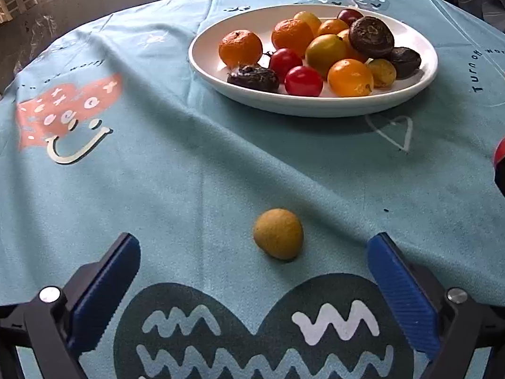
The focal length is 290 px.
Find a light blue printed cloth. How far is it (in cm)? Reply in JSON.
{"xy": [168, 165], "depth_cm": 20.5}
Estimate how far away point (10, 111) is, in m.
0.28
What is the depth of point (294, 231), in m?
0.14
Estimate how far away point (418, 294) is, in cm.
7.1
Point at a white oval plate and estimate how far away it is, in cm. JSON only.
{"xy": [418, 85], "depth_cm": 19.2}
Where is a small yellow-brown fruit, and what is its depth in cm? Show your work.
Location: (278, 233)
Edges: (255, 221), (302, 245)
Apparent size = √((302 − 255)² + (245 − 221)²) = 53 px
True size ≈ 2.8 cm
Distance = focal length × true size ÷ apparent size = 290 × 2.8 ÷ 53 = 15.3 cm
